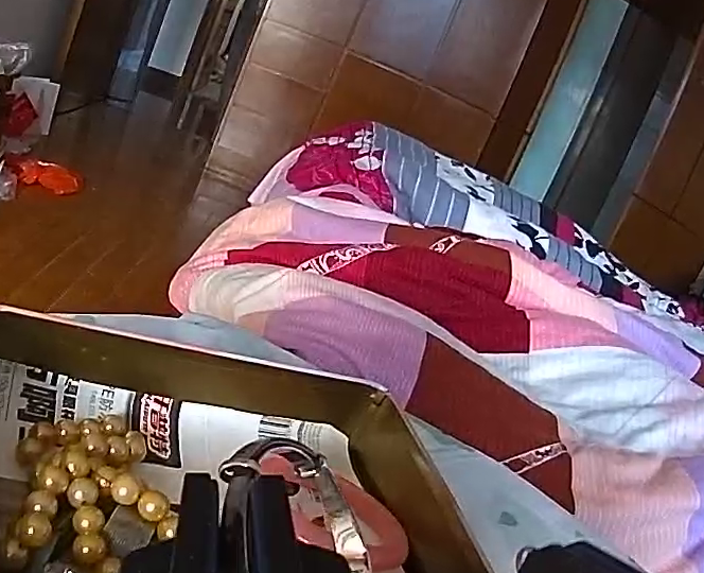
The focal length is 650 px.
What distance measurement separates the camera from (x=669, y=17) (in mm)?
2990

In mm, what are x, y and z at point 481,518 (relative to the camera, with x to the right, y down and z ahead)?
(73, 122, 331)

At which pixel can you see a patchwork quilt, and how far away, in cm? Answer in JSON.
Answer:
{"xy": [539, 336], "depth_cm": 78.0}

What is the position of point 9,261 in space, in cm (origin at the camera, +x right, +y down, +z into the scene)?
(-88.1, -7.4, 152.1)

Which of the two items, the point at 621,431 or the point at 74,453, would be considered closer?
the point at 74,453

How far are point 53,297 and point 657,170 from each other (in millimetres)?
2856

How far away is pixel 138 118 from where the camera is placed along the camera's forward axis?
3500 mm

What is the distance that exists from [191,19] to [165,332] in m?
4.004

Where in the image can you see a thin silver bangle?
(340, 526)

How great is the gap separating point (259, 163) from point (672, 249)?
86.64 inches

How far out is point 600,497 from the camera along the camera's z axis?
1.793 ft

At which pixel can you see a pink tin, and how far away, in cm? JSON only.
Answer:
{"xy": [177, 368], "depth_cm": 27.6}

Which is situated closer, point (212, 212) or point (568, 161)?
point (212, 212)

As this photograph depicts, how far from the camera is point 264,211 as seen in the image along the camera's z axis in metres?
1.042

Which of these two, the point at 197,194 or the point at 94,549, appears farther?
the point at 197,194

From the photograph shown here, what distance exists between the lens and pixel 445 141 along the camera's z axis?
303.4 cm

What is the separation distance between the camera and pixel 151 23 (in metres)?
3.659

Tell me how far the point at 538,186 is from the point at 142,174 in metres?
2.326

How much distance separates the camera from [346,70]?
9.584 feet

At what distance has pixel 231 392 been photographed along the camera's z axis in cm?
29.4
